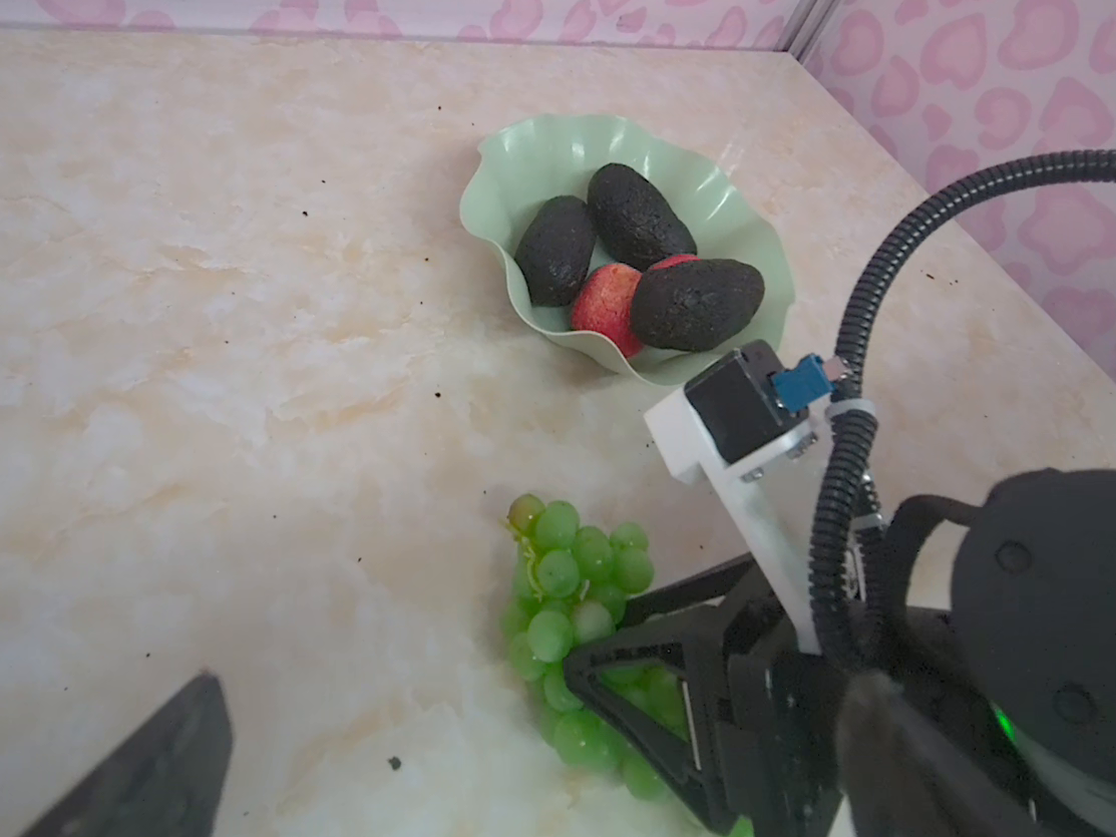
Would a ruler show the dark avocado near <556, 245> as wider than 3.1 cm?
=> yes
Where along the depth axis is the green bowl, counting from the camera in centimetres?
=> 48.0 cm
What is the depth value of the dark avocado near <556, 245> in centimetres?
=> 42.3 cm
